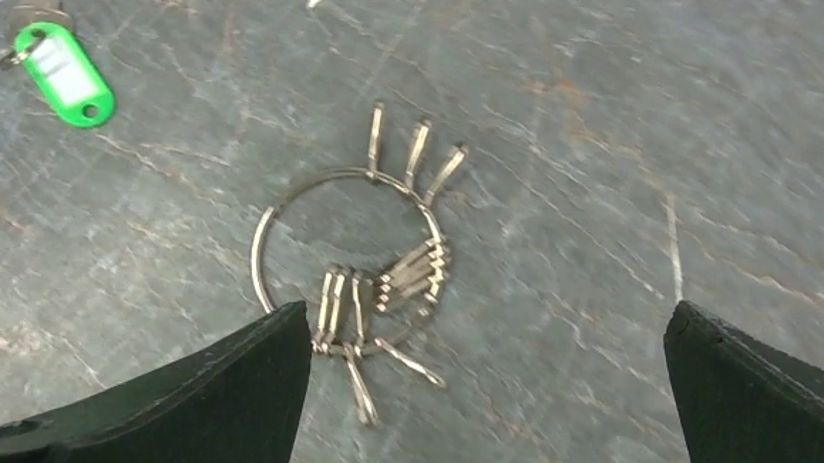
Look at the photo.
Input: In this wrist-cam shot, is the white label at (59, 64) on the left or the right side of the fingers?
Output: left
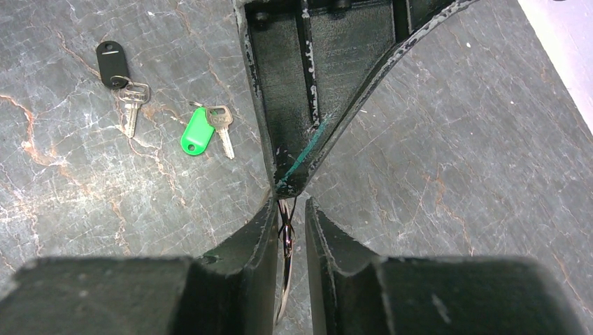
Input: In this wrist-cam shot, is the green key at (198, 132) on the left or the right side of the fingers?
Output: left
